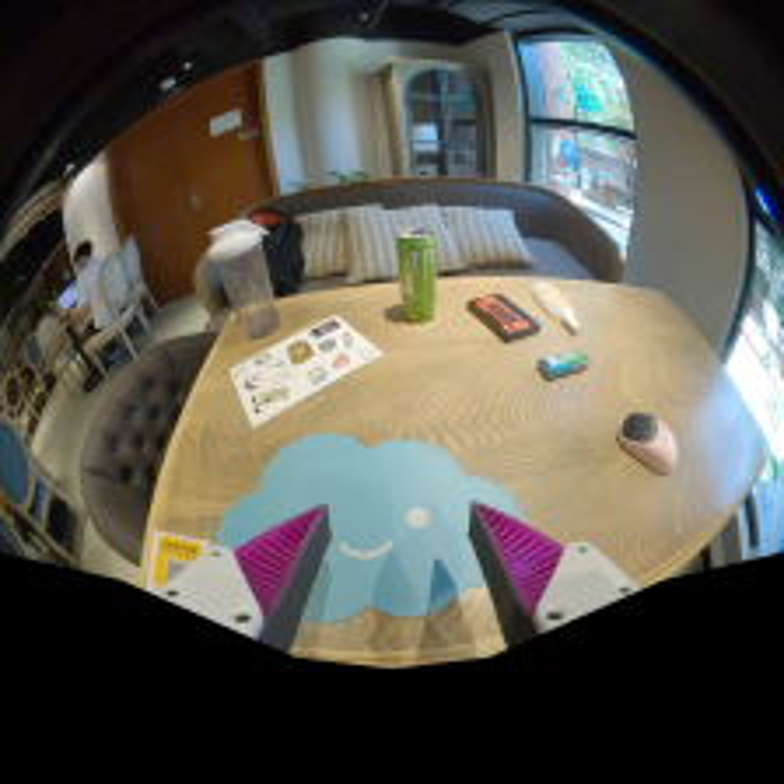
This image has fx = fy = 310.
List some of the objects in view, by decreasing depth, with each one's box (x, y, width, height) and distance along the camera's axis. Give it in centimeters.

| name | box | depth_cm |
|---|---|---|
| black backpack | [262, 214, 42, 84] | 121.2 |
| striped pillow | [294, 203, 88, 77] | 120.9 |
| striped pillow | [343, 206, 123, 78] | 113.1 |
| striped pillow | [441, 206, 95, 64] | 112.7 |
| white plastic tube | [532, 284, 46, 52] | 51.4 |
| black and red case | [469, 294, 70, 49] | 48.8 |
| white sticker sheet | [231, 315, 154, 112] | 45.1 |
| green beverage can | [399, 228, 39, 94] | 43.2 |
| clear plastic cup | [206, 220, 74, 120] | 38.9 |
| blue green battery | [539, 350, 49, 32] | 38.9 |
| blue cloud-shaped placemat | [217, 434, 305, 189] | 28.7 |

